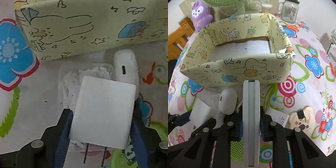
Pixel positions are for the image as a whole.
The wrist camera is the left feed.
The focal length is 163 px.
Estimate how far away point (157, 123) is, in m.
0.177
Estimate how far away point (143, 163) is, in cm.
7.2
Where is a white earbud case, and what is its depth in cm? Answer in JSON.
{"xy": [126, 66], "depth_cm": 14.7}
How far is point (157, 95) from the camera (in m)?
0.186
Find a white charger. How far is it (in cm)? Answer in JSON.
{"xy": [104, 111], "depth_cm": 10.5}
